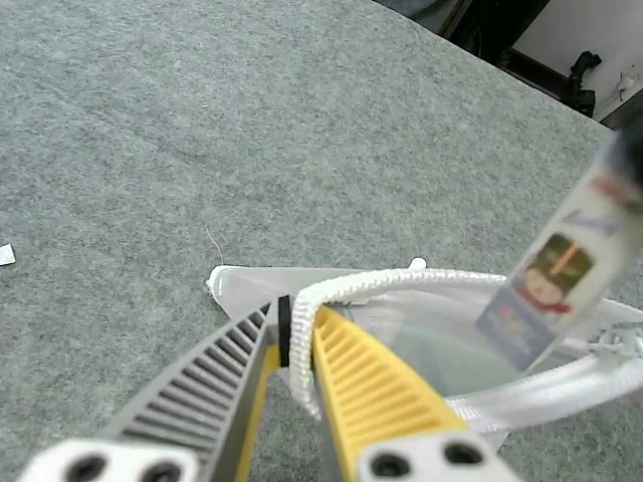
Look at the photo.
- what is distance of the spot at (286, 245) to the camera
[inches] Tell me briefly.
- About 13.1 inches.
- the spot at (81, 165) vs the spot at (210, 384), which is further away
Answer in a sentence.
- That's the spot at (81, 165).
- The spot at (294, 233) is how far from the camera? [inches] Tell me briefly.
- Close to 13.3 inches.
- How far does the camera sit from the spot at (387, 425)? [inches] Tell me briefly.
- Roughly 3.5 inches.
- Which one is deeper in the image, the spot at (560, 23) or the spot at (359, 162)? Answer in a sentence.
- The spot at (560, 23) sits farther back.
- How long would a straight line from the spot at (294, 233) to the spot at (560, 23) be? [inches] Tell me briefly.
- roughly 54.7 inches
